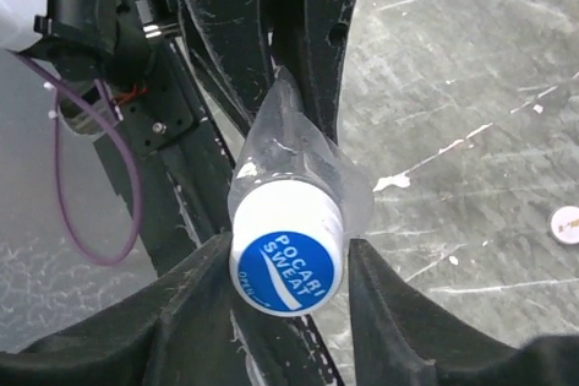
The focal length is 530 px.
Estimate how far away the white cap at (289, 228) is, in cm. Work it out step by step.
Actual size ≈ 3.6 cm
Edges: (284, 316), (292, 180)
Size in pixels = sqrt((292 - 284)^2 + (316 - 180)^2) = 136 px
Depth = focal length * actual size / size in pixels = 530 * 3.6 / 136 = 14.0 cm
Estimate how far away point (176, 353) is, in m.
0.087
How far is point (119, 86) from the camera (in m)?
0.528
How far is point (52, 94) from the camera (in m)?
0.579
